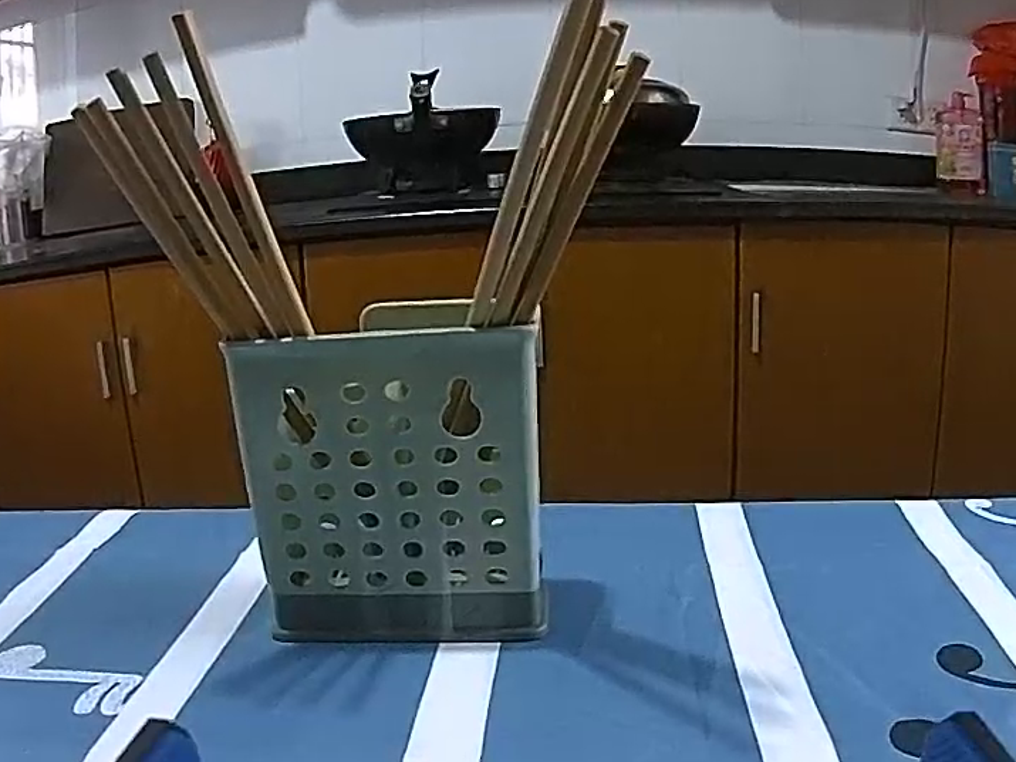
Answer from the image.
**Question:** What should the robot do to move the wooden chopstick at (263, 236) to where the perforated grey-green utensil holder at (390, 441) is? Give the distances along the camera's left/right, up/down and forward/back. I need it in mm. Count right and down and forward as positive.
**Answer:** +43, +77, +47

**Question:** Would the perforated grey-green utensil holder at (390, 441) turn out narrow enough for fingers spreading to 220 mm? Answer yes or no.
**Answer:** Yes.

